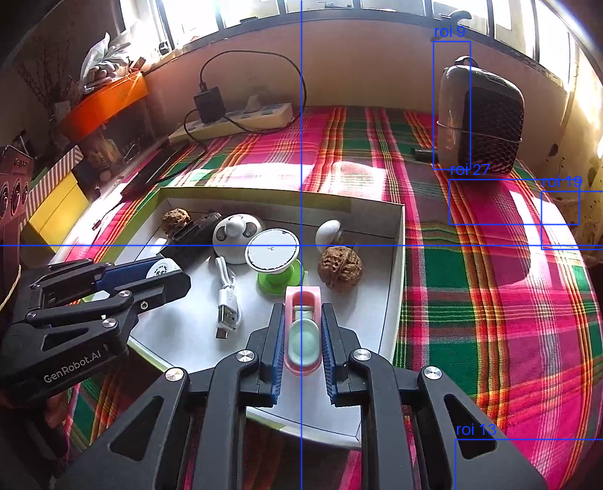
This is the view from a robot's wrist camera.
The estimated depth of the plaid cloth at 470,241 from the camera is 161 millimeters.
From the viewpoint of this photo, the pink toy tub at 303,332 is 107 millimeters away.
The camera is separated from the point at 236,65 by 360 millimeters.
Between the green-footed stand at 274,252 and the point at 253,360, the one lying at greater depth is the green-footed stand at 274,252.
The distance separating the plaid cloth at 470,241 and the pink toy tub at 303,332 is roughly 163 millimeters.
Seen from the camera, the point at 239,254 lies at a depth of 172 millimeters.
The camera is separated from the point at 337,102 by 402 millimeters.
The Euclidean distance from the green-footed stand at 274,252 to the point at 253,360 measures 74 millimeters.
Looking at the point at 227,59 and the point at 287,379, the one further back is the point at 227,59.
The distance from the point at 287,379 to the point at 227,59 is 557 millimeters.
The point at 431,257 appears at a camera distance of 159 millimeters.
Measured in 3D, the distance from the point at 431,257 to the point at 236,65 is 507 millimeters.
